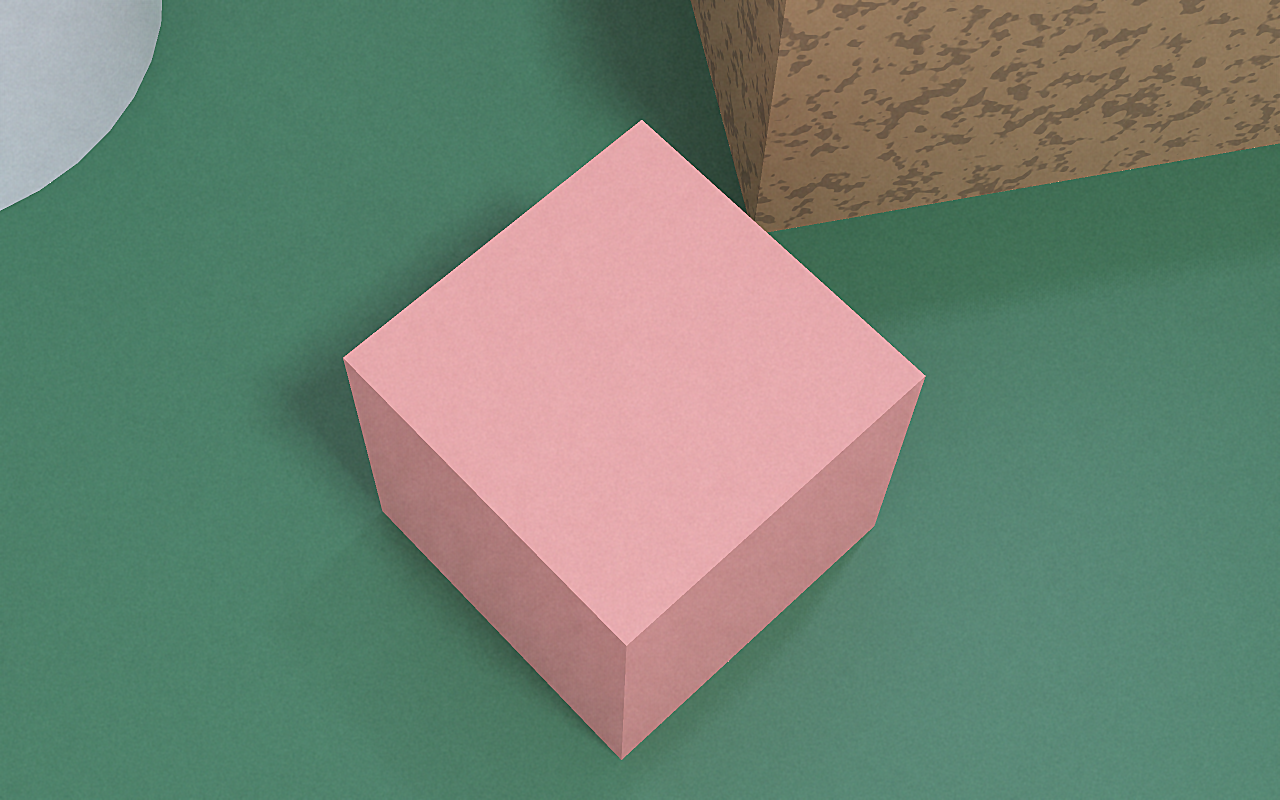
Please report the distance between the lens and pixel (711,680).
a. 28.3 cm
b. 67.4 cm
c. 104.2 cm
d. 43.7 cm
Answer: a
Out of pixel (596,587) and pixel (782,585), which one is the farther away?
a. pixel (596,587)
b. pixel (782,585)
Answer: b
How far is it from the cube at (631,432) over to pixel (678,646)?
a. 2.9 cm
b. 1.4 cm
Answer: a
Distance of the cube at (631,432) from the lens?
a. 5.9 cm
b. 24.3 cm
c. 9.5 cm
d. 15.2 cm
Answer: b
